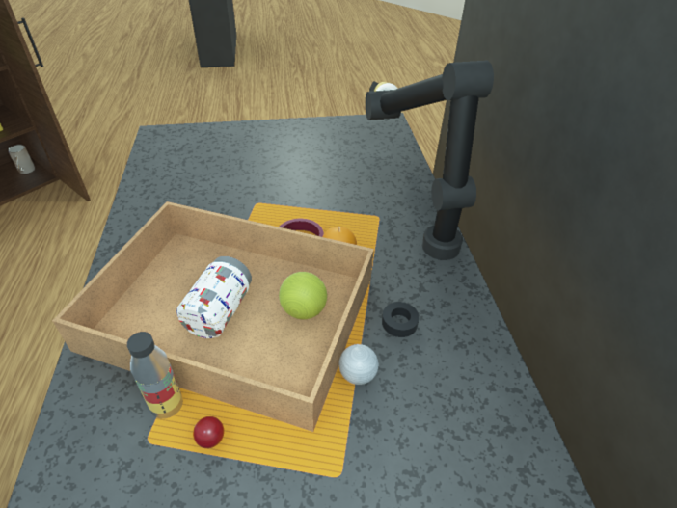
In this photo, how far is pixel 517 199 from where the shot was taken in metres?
0.975

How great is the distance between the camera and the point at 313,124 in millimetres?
1265

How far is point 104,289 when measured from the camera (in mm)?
764

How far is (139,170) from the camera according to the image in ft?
3.594

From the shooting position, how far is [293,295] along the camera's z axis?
28.91 inches

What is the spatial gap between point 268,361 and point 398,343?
205mm

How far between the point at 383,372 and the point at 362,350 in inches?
2.62

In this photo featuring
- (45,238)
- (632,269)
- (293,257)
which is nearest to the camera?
(632,269)

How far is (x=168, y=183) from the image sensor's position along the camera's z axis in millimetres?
1059

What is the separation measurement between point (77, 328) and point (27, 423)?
885 millimetres

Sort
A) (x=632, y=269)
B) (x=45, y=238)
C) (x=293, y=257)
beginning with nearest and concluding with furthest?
(x=632, y=269) < (x=293, y=257) < (x=45, y=238)

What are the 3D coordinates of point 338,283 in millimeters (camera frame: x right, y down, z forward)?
(-1, 52, 844)

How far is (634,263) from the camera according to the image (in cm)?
66.7

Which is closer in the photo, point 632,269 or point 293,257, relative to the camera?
point 632,269

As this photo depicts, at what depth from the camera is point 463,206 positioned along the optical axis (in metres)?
0.825

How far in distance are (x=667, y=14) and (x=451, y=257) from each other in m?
0.464

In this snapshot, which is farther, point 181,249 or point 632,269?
point 181,249

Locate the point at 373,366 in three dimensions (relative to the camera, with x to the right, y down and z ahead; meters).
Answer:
(0.049, 0.158, 0.675)

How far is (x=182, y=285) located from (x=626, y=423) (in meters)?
0.725

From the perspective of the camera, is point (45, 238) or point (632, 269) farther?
point (45, 238)

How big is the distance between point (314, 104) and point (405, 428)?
236.4cm

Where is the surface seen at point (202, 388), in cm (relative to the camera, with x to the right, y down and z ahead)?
(-19.2, 19.0, 67.0)

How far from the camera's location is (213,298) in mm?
717
